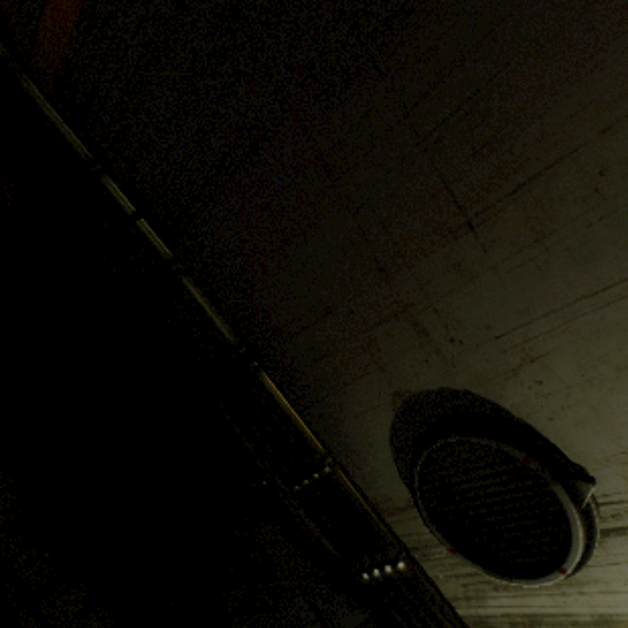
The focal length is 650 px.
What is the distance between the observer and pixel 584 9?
1.77m

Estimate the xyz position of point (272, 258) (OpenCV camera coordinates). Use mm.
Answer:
(-169, -213, 2934)

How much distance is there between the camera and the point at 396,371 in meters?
2.71

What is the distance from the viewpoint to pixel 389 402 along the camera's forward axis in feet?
9.20

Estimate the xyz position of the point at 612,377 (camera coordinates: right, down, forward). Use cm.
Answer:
(98, 22, 207)

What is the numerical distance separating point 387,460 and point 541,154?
155 cm

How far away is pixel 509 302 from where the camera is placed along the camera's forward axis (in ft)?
7.30

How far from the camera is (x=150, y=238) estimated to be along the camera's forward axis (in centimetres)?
327

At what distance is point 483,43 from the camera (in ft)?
6.49

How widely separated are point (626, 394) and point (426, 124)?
3.56ft

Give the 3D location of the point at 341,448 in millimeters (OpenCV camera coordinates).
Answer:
(147, 691, 3164)

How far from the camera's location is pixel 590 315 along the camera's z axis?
6.71 feet

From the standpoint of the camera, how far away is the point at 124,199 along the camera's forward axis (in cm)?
331

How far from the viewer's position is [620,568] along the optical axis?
2321 mm

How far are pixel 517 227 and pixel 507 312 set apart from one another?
0.99 feet

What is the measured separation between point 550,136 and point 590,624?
6.49 feet
